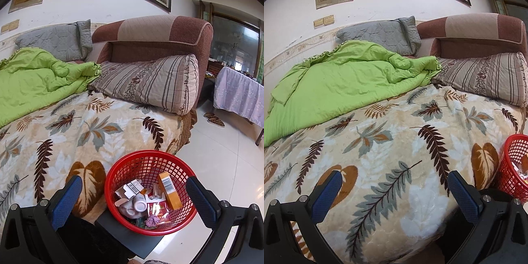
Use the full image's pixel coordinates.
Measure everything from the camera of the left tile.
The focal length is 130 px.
distance between the spot at (120, 216) and the orange box at (168, 190):
5.8 in.
depth at the brown headboard at (153, 38):
21.8 in.
deeper of the orange box at (168, 190) and the spot at (126, 131):
The spot at (126, 131).
